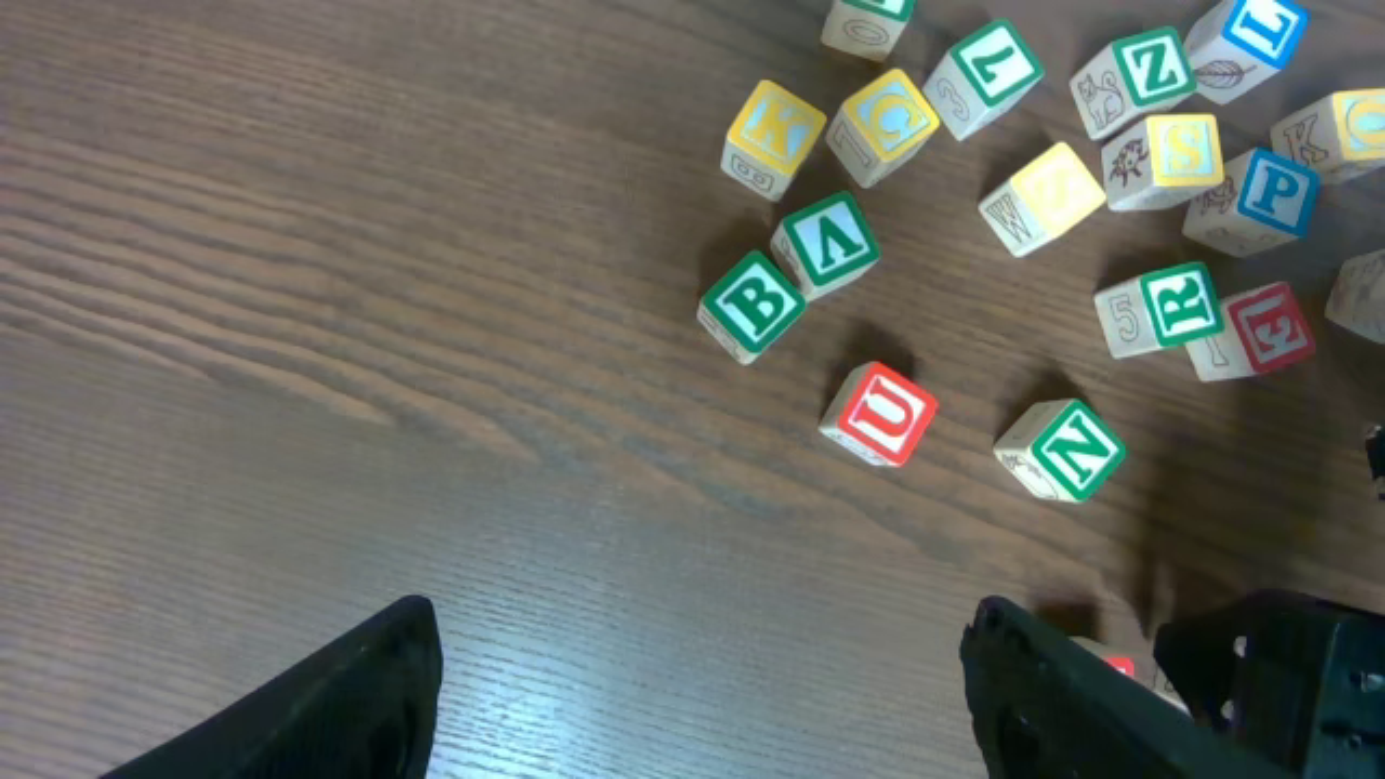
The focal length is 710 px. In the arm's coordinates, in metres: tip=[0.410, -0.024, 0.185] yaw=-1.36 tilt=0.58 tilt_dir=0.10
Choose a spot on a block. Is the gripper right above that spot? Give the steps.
Block: at (987, 74)
Where the gripper would land: (657, 529)
Offset right in the image: about 0.128 m
Offset up in the image: about 0.183 m
Image right, in the arm's axes = (cos(yaw), sin(yaw)) = (cos(-1.36), sin(-1.36)) = (0.209, -0.978)
Image up, in the arm's axes = (-sin(yaw), cos(yaw)) = (0.978, 0.209)
Move = offset right * image right + offset up * image up = 0.128 * (0.209, -0.978) + 0.183 * (0.978, 0.209) = (0.206, -0.087) m
Goal = tip + move = (0.410, -0.024) + (0.206, -0.087) = (0.616, -0.111) m
Distance to move = sqrt(0.206^2 + (-0.087)^2) = 0.224 m
Lined up (within 0.02 m)? 0.224 >= 0.02, so no
